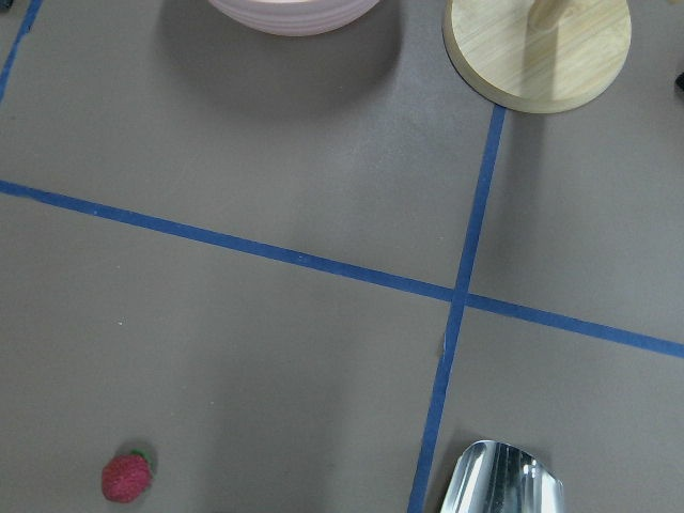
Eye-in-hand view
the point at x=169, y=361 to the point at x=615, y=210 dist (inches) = 14
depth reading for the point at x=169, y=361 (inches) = 14
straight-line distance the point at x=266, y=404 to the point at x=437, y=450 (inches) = 5
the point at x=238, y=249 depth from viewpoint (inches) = 15
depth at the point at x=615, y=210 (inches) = 15
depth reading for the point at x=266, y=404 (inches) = 14
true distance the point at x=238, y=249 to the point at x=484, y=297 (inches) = 7
